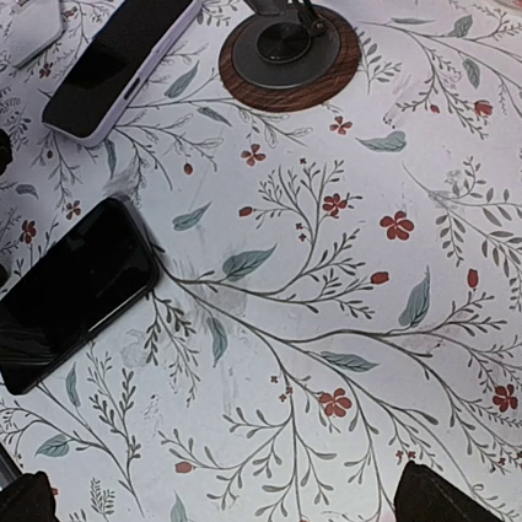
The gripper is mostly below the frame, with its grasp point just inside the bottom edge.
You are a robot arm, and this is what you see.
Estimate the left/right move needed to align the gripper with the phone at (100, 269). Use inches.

3 inches left

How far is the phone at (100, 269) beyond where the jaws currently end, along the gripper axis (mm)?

171 millimeters

